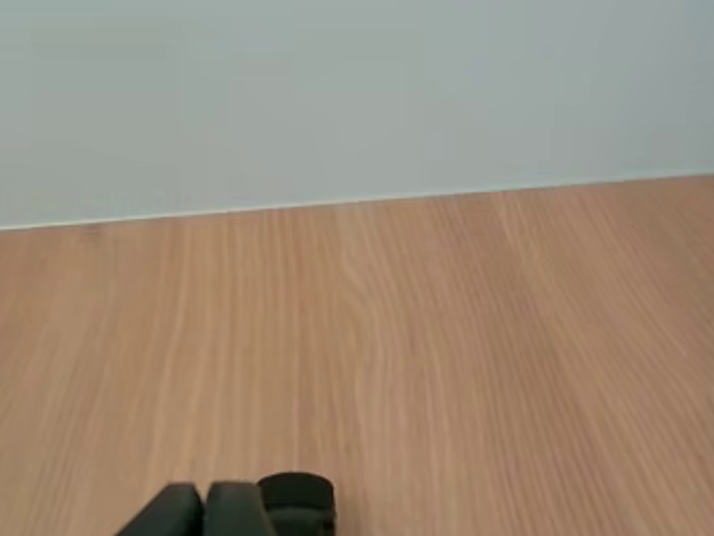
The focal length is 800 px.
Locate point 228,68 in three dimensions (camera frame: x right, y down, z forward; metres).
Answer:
(-0.063, -0.097, 0.388)

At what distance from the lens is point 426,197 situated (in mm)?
438

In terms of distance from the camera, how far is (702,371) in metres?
0.319

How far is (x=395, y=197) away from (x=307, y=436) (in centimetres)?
18.1

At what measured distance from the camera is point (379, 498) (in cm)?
27.0

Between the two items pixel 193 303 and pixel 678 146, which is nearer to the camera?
pixel 193 303

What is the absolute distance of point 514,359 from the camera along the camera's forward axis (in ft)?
1.075

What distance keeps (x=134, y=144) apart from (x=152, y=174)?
0.064ft

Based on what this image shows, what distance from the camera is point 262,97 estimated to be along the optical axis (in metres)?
0.398

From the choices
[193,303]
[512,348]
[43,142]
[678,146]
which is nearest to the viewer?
[512,348]

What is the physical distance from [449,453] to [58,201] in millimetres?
258

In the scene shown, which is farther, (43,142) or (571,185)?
(571,185)

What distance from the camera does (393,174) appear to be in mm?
430

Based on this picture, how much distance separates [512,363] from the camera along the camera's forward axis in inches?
12.81

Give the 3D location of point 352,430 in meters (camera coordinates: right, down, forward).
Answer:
(-0.002, 0.061, 0.296)

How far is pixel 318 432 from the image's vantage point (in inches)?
11.65

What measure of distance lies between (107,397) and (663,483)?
0.210 metres

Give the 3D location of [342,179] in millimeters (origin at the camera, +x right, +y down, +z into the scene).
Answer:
(-8, -47, 429)

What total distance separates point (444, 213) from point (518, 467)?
0.572ft

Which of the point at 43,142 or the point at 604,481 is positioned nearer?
the point at 604,481

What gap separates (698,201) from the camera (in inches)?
16.77

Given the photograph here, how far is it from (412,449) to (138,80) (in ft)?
0.741

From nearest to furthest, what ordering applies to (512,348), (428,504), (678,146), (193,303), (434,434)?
(428,504), (434,434), (512,348), (193,303), (678,146)
